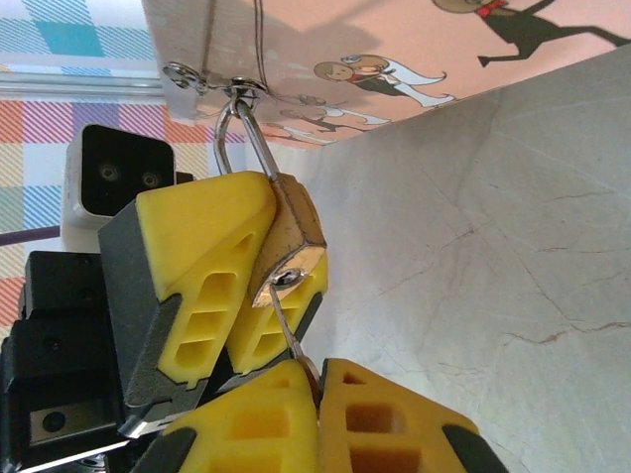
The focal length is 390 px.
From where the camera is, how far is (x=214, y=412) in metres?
0.068

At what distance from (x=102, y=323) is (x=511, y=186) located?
0.159m

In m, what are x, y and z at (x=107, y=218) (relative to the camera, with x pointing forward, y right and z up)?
(0.163, -0.088, 0.008)

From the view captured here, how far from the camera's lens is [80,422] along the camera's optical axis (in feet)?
0.390

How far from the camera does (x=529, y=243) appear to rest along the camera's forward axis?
0.144 metres

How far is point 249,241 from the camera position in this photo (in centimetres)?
10.3

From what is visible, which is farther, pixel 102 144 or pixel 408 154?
pixel 408 154

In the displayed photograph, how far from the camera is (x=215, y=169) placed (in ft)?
2.817

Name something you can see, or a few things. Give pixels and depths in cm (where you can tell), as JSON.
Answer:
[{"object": "tiny brass padlock", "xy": [294, 231], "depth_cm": 10.0}, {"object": "thin grey metal key", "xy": [293, 344]}]

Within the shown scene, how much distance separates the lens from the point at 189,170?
0.841 meters

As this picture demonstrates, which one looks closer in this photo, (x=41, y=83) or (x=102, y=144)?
(x=102, y=144)

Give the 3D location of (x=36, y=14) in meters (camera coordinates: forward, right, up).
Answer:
(0.610, -0.444, 0.353)

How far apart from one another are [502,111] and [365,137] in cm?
12.3

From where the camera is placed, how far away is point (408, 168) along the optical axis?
21.9 centimetres

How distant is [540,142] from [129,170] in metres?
0.166

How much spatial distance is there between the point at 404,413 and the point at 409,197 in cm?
16.5

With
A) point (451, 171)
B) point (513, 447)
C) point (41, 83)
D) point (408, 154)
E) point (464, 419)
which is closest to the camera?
point (464, 419)

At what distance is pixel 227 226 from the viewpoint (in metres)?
0.099
